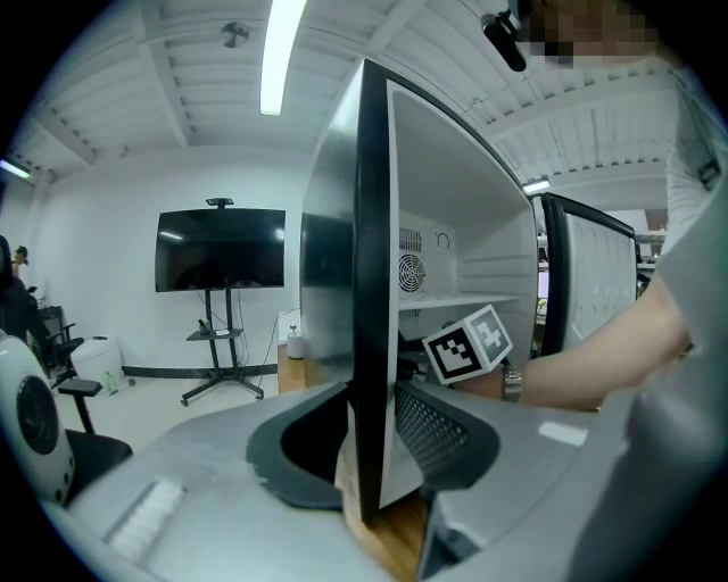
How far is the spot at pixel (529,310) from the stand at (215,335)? around 188.8 centimetres
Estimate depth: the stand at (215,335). around 115.8 centimetres
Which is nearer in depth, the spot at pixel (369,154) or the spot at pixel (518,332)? the spot at pixel (369,154)
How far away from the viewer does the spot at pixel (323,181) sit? around 15.8 centimetres
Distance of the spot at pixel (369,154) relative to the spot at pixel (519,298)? around 39.5 centimetres
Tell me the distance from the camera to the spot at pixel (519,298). around 30.1 centimetres
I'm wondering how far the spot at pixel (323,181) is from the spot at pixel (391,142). around 9.3 centimetres
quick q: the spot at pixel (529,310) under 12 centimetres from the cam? no
